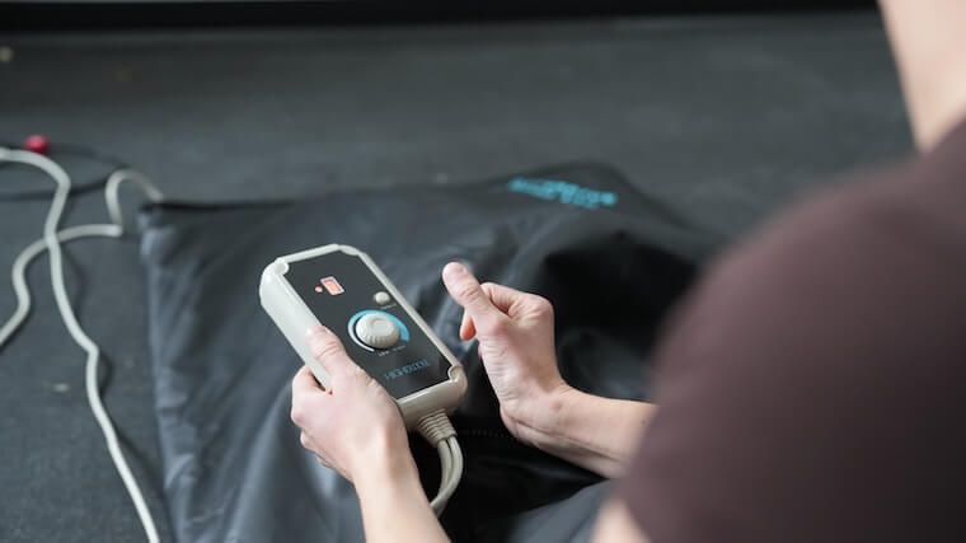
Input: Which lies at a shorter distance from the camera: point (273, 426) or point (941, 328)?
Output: The nearer one is point (941, 328).
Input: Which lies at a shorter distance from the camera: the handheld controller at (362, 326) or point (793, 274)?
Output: The nearer one is point (793, 274).
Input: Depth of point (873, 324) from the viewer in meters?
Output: It's 0.534 m away.
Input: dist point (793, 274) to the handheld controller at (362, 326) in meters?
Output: Just about 0.438 m.
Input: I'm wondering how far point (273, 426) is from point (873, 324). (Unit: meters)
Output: ~0.555 m
